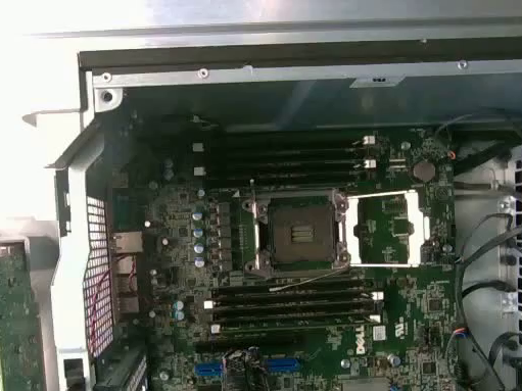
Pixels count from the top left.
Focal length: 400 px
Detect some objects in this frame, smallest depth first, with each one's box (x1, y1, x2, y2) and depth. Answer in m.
- blue plastic part: [194, 357, 300, 377]; 0.361 m
- black cable: [462, 280, 515, 298]; 0.378 m

